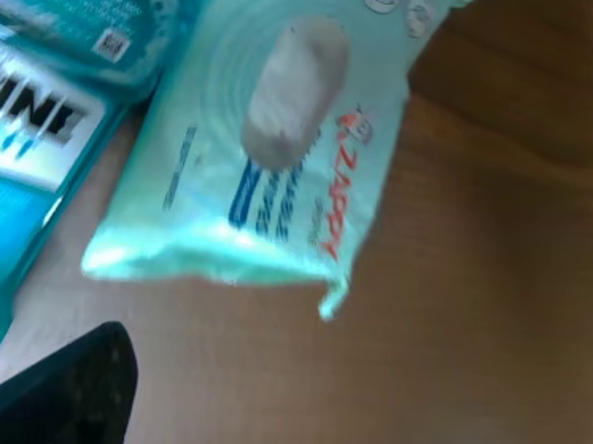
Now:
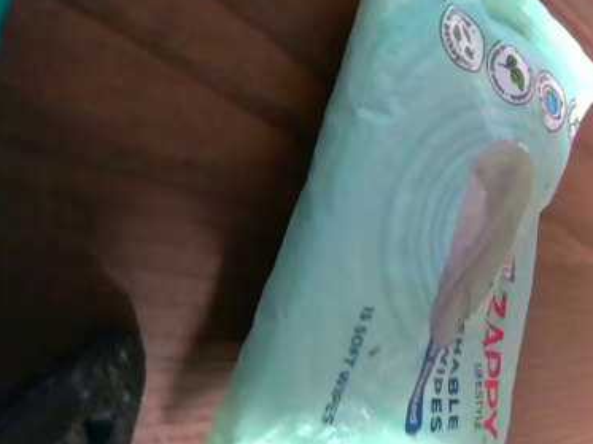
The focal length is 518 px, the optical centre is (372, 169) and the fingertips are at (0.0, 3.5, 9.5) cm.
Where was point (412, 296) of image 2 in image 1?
[226, 123]
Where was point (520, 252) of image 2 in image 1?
[375, 119]
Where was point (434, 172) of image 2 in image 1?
[248, 35]
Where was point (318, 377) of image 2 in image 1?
[159, 174]
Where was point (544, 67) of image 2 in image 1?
out of view
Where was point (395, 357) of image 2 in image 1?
[215, 166]
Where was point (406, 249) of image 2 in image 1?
[222, 88]
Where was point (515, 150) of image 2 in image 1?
[326, 23]
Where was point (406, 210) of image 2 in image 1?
[223, 61]
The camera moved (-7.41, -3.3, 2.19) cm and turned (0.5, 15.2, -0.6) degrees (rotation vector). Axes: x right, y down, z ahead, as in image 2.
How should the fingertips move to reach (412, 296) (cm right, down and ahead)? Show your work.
Same point in image 1: (226, 123)
Lens distortion: small
With the camera's turn undone = (226, 123) rotated by (-0.5, -15.2, 0.6) degrees = (62, 120)
Shift in x = 62 − 412 = -350 px
Pixels from centre = 62 − 372 = -310 px
Depth = (focal length × move right − pixels from centre × move ahead) ÷ shift = (518 × (-7.41) − (-310) × 2.19) ÷ (-350) = (-3838.38 − (-678.9)) ÷ (-350) = -3159.48 ÷ (-350) = 9.0 cm
Right of the camera = (x − centre x) × depth ÷ focal length = (412 − 372) × 9.0 ÷ 518 = 0.7 cm
Down from the camera = (y − centre y) × depth ÷ focal length = (296 − 169) × 9.0 ÷ 518 = 2.2 cm
From the fingertips = (right, down, depth) − fingertips = (0.7, 2.2, 9.0) − (0.0, 3.5, 9.5) = (0.7, -1.3, -0.5) cm
Would the fingertips close on that exact spot? maybe
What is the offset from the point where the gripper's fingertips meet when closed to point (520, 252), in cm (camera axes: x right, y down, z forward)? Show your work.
Same point in image 1: (375, 119)
Lens distortion: small
With the camera's turn undone = (375, 119) rotated by (-0.5, -15.2, 0.6) degrees = (235, 121)
Shift in x = 235 − 520 = -285 px
Pixels from centre = 235 − 372 = -137 px
Depth = (focal length × move right − pixels from centre × move ahead) ÷ shift = (518 × (-7.41) − (-137) × 2.19) ÷ (-285) = (-3838.38 − (-300.03)) ÷ (-285) = -3538.35 ÷ (-285) = 12.4 cm
Right of the camera = (x − centre x) × depth ÷ focal length = (520 − 372) × 12.4 ÷ 518 = 3.5 cm
Down from the camera = (y − centre y) × depth ÷ focal length = (252 − 169) × 12.4 ÷ 518 = 2.0 cm
From the fingertips = (right, down, depth) − fingertips = (3.5, 2.0, 12.4) − (0.0, 3.5, 9.5) = (3.5, -1.5, 2.9) cm
Would the fingertips close on that exact spot? no
